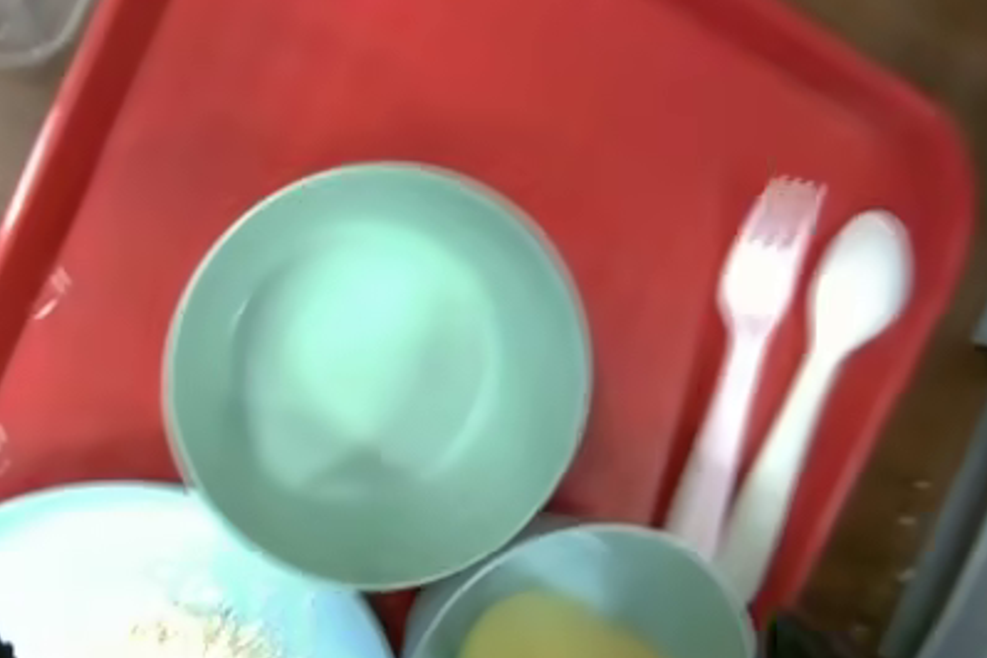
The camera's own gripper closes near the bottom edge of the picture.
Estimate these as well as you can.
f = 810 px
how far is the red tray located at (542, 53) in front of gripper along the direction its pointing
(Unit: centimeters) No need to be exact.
21 centimeters
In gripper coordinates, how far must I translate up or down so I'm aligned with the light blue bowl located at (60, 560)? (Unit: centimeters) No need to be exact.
10 centimeters down
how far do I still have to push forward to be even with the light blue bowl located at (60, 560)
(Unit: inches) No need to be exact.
5 inches
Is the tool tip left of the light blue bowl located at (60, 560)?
nope
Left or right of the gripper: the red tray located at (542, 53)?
right
